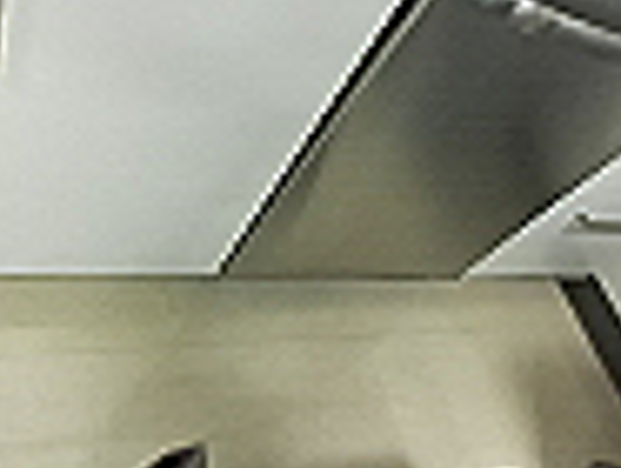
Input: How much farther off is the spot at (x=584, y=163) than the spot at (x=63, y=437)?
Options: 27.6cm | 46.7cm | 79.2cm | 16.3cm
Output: 16.3cm
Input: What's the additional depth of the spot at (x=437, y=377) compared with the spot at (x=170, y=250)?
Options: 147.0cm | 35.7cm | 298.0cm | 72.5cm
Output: 35.7cm
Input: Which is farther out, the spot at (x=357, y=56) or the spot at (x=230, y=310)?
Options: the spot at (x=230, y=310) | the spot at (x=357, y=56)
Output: the spot at (x=230, y=310)
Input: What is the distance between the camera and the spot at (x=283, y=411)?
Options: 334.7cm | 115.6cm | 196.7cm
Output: 115.6cm
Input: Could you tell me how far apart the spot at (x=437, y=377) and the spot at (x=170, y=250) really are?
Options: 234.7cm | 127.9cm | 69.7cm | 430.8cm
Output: 69.7cm
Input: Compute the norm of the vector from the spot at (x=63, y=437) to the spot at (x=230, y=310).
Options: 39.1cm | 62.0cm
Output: 39.1cm
